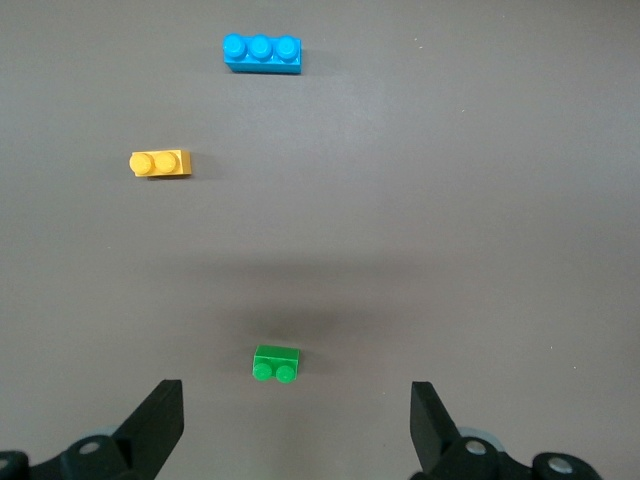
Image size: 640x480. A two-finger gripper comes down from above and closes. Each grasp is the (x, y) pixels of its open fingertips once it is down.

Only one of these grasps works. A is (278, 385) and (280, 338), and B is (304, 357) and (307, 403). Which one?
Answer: A

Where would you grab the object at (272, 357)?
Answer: [[270, 383], [279, 339]]

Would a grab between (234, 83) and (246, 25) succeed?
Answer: Yes

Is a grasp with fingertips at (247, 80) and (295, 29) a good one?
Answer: Yes

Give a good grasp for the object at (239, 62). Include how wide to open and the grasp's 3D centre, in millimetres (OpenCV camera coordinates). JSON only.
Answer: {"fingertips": [[260, 81], [264, 28]], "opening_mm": 64, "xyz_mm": [-76, -240, 490]}

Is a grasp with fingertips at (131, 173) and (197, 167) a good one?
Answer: Yes

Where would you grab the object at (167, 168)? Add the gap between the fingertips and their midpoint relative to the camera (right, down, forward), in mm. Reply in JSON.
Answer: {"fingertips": [[161, 144], [167, 183]], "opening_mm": 51, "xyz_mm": [-211, -107, 512]}

